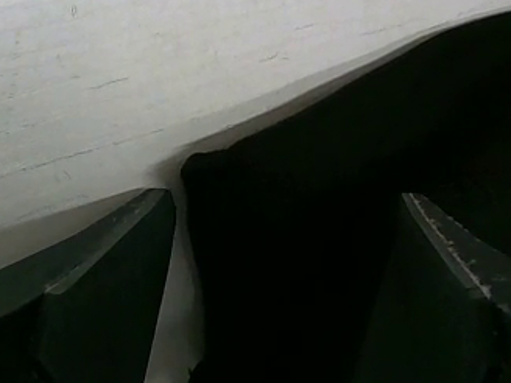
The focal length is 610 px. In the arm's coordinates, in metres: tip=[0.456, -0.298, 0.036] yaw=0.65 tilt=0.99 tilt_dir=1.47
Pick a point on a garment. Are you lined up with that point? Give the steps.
Garment: pixel (503, 119)
Spot straight below the gripper: (268, 201)
Error right in the image: about 0.101 m
Error up in the image: about 0.007 m
Image right, in the arm's axes = (cos(yaw), sin(yaw)) = (cos(0.65), sin(0.65)) = (0.796, 0.605)
Image up, in the arm's axes = (-sin(yaw), cos(yaw)) = (-0.605, 0.796)
Move = error right * image right + error up * image up = 0.101 * (0.796, 0.605) + 0.007 * (-0.605, 0.796) = (0.076, 0.067) m
Target = tip + move = (0.456, -0.298) + (0.076, 0.067) = (0.532, -0.231) m
Length of the move = sqrt(0.076^2 + 0.067^2) = 0.101 m
Lined up (within 0.02 m)? 0.101 >= 0.02, so no
